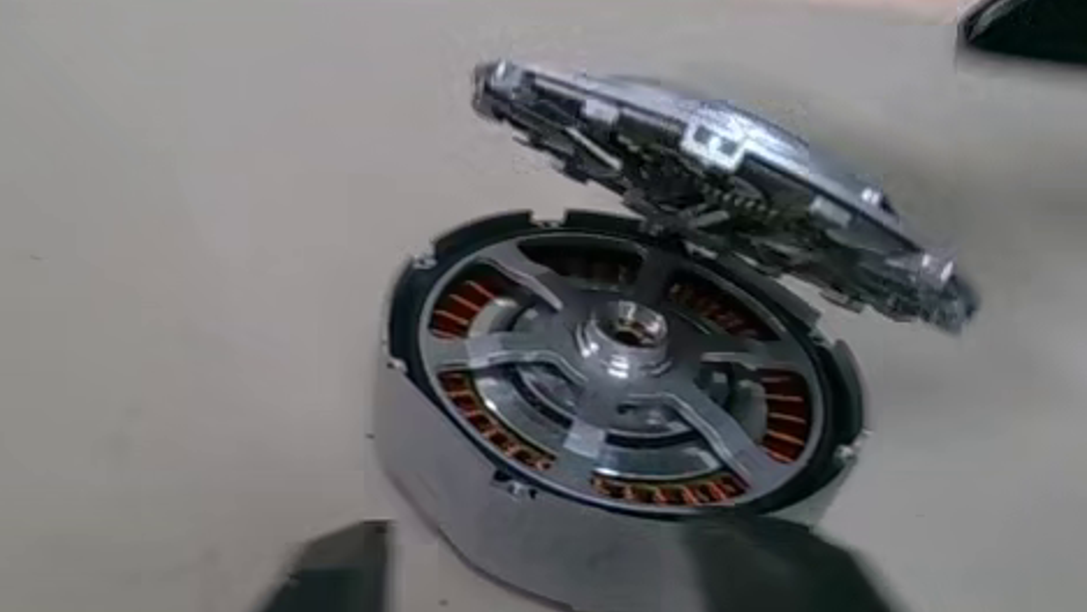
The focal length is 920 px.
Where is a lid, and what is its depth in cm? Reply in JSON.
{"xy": [703, 168], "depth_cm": 13.7}
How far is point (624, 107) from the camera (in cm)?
13.7
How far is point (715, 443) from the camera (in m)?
0.148
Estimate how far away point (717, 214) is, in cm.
15.0
